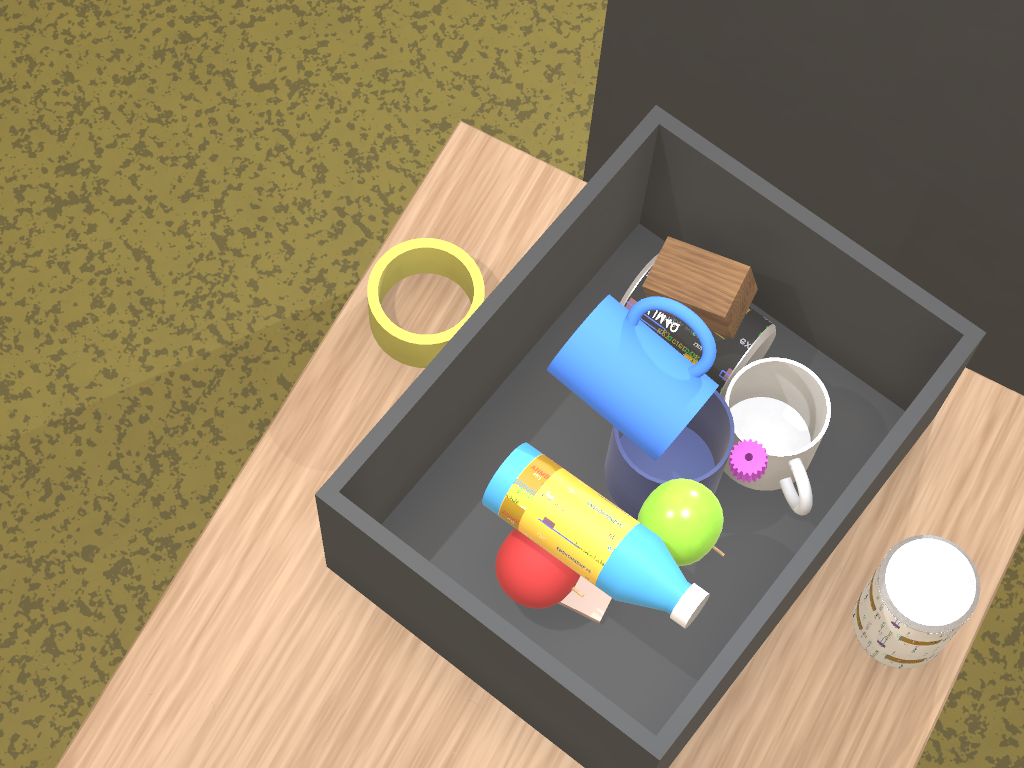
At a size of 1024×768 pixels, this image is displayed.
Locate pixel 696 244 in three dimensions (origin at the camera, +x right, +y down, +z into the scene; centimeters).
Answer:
(14.9, -11.3, 169.1)

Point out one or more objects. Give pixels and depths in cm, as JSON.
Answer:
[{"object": "block", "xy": [703, 284], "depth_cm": 157.8}, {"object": "mug", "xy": [637, 371], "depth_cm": 149.8}]

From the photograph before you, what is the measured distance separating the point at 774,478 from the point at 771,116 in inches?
26.59

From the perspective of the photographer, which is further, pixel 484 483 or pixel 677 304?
pixel 484 483

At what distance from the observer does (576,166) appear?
258.3 cm

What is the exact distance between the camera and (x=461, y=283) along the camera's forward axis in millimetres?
1698

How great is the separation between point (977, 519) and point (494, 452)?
384mm

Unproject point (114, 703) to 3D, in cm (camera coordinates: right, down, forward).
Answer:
(-29.8, 24.0, 156.7)

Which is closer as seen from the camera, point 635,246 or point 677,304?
point 677,304

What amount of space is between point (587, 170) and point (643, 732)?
3.938ft

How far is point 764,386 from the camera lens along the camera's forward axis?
165.0 cm

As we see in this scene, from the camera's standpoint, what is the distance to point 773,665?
1.59 m

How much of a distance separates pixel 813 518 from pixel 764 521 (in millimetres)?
39

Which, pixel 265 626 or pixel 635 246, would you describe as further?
pixel 635 246

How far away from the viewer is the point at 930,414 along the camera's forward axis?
1579 millimetres

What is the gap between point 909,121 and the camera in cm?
207.1

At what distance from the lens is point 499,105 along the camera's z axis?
8.570ft

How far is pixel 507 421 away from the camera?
1.66 m
